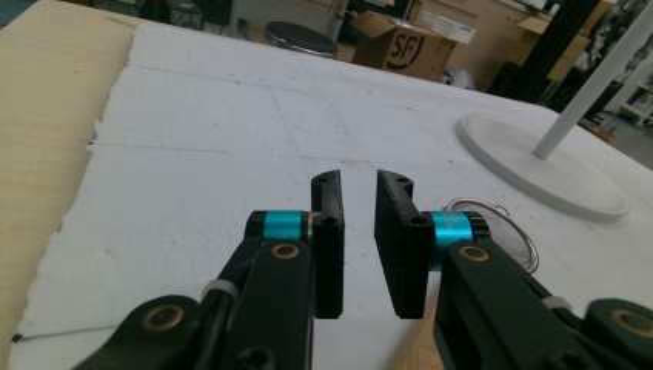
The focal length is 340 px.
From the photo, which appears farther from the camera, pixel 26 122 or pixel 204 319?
pixel 26 122

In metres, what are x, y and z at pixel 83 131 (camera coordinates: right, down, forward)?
(-0.172, -0.038, 0.235)

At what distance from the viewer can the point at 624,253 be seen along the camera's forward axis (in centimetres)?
30.6

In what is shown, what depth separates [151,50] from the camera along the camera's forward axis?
1.095 feet

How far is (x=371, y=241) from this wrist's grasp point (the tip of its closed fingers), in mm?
107

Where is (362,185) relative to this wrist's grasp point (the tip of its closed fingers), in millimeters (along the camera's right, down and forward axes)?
(18, -7, 147)

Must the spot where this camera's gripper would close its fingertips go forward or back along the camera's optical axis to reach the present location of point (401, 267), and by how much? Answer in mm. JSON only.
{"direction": "back", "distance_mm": 35}

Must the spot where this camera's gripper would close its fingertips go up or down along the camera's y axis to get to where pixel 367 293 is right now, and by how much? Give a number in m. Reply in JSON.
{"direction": "down", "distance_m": 0.051}

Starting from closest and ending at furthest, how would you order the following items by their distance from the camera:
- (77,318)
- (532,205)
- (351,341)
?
(77,318) → (351,341) → (532,205)

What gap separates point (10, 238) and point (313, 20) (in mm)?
2014

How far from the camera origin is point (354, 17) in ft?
6.71

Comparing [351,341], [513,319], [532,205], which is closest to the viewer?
[513,319]

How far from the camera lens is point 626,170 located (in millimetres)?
528

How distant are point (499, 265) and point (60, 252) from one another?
0.565 ft

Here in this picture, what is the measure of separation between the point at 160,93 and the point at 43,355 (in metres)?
0.21

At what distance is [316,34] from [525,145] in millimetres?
1279

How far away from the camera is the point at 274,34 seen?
131.6 cm

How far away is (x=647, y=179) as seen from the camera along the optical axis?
52.4 centimetres

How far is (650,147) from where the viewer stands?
3847 millimetres

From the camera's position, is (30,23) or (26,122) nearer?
(26,122)

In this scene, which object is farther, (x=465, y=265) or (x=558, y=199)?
(x=558, y=199)

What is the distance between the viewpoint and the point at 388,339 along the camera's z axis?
16.2cm

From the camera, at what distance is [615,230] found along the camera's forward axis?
0.34m

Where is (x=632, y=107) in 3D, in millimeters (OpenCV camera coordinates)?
(4201, -1068, 4563)

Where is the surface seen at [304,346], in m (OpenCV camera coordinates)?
(-0.003, 0.023, 0.047)

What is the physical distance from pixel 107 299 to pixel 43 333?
0.070 feet

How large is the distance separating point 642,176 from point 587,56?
11.508ft
